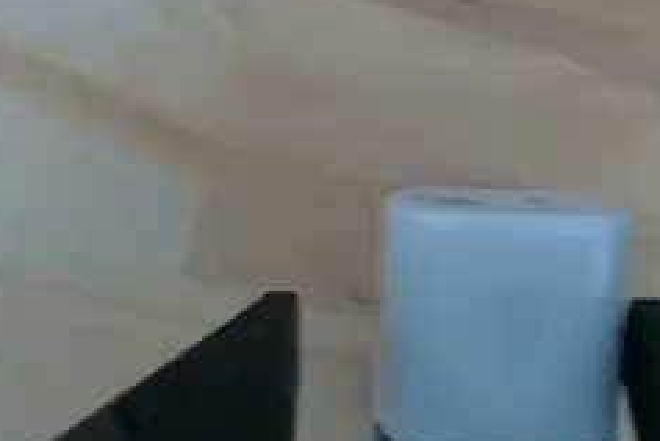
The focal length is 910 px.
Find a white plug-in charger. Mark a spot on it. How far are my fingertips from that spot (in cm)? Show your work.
Where the fingertips would meet: pixel (466, 334), depth: about 10.9 cm
White plug-in charger: pixel (506, 284), depth: about 10.4 cm
Forward = object depth - fingertip depth = 10.4 - 10.9 = -0.5 cm
Right of the fingertips: about 0.4 cm
Down from the fingertips: about -0.6 cm
Straight-line distance = sqrt(forward^2 + right^2 + down^2) = sqrt((-0.5)^2 + 0.4^2 + (-0.6)^2) = 0.9 cm
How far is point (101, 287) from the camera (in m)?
0.124
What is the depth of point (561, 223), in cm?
10.5
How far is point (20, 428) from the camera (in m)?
0.124
